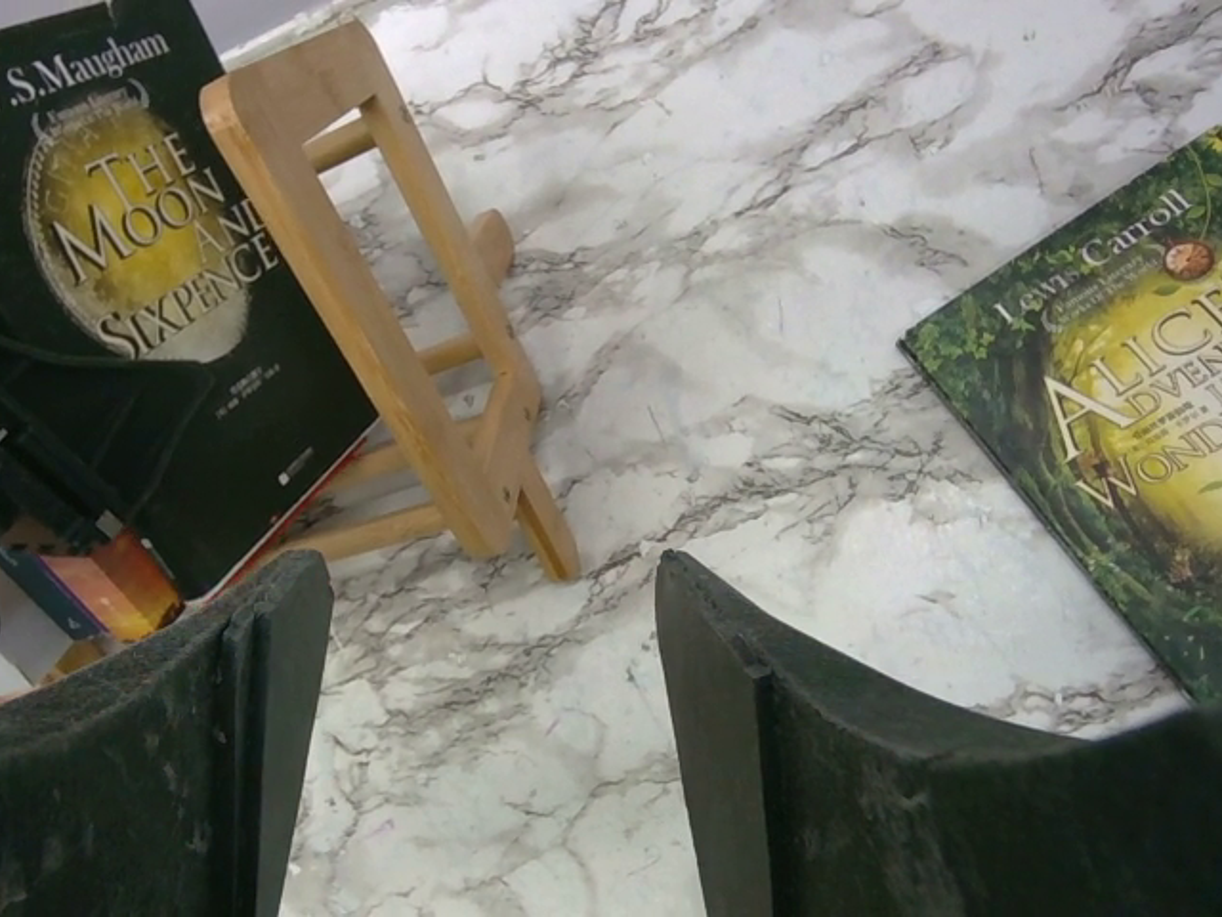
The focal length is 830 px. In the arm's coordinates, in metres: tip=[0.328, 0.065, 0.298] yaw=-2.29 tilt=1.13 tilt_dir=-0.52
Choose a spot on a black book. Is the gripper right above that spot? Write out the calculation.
Black book: pixel (27, 128)
Where the gripper would land: (739, 619)
Gap right in the picture ≈ -0.200 m
Gap up in the picture ≈ 0.169 m
Picture right, in the arm's axes = (cos(yaw), sin(yaw)) = (cos(-2.29), sin(-2.29)) = (-0.659, -0.752)
Picture up, in the arm's axes = (-sin(yaw), cos(yaw)) = (0.752, -0.659)
Move = gap right * picture right + gap up * picture up = -0.200 * (-0.659, -0.752) + 0.169 * (0.752, -0.659) = (0.259, 0.039) m
Goal = tip + move = (0.328, 0.065) + (0.259, 0.039) = (0.587, 0.104) m
Distance to move = sqrt(0.259^2 + 0.039^2) = 0.262 m
Lined up (within 0.02 m)? 0.262 >= 0.02, so no
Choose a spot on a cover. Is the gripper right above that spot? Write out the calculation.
Cover: pixel (1123, 362)
Where the gripper would land: (739, 619)
Gap right in the picture ≈ 0.170 m
Gap up in the picture ≈ 0.102 m
Picture right, in the arm's axes = (cos(yaw), sin(yaw)) = (cos(-2.29), sin(-2.29)) = (-0.659, -0.752)
Picture up, in the arm's axes = (-sin(yaw), cos(yaw)) = (0.752, -0.659)
Move = gap right * picture right + gap up * picture up = 0.170 * (-0.659, -0.752) + 0.102 * (0.752, -0.659) = (-0.035, -0.195) m
Goal = tip + move = (0.328, 0.065) + (-0.035, -0.195) = (0.293, -0.130) m
Distance to move = sqrt((-0.035)^2 + (-0.195)^2) = 0.198 m
Lined up (within 0.02 m)? 0.198 >= 0.02, so no
